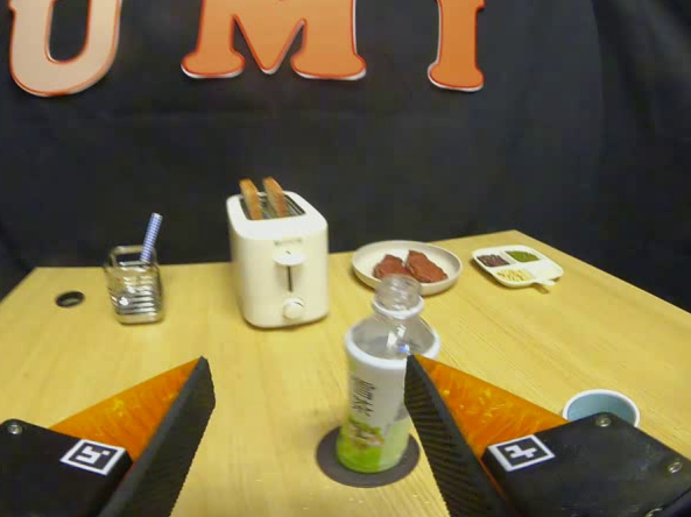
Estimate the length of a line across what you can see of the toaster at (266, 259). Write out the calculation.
Physical size ≈ 12.4 cm
Endpoints: (233, 263), (326, 254)
Apparent size = √((326 - 233)² + (263 - 254)²) = 93 px
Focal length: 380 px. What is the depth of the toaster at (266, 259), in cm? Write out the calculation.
Distance = focal length · physical size / apparent size = 380 · 12.4 / 93 = 50.7 cm
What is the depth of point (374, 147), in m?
0.781
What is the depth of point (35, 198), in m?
0.624
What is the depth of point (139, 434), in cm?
7.9
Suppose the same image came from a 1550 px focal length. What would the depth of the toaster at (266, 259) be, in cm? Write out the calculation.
Distance = focal length · physical size / apparent size = 1550 · 12.4 / 93 = 206.7 cm
